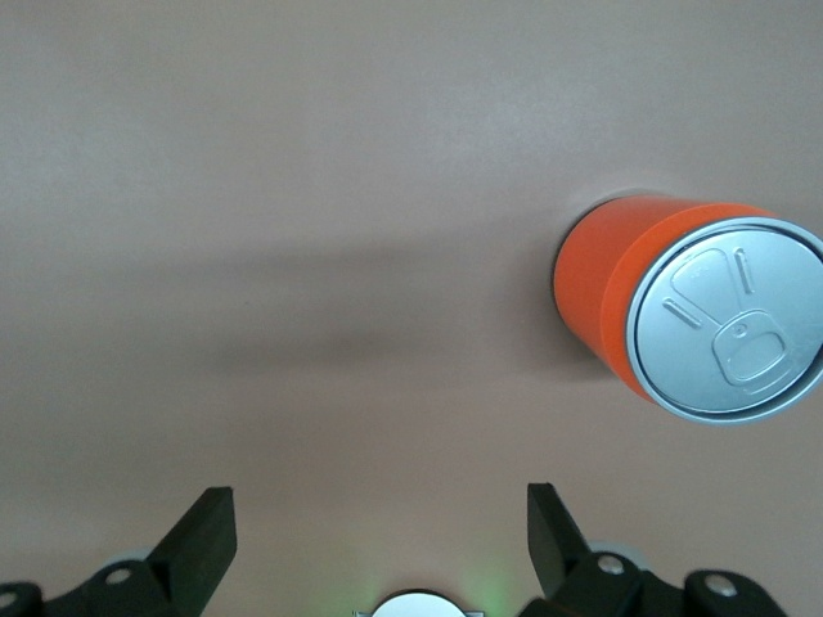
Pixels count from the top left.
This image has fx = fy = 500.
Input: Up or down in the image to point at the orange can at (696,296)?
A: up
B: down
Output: A
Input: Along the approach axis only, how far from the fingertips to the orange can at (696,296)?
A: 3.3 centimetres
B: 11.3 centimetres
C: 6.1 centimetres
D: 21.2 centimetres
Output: D
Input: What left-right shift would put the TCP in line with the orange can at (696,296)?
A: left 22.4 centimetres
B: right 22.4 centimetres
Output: B
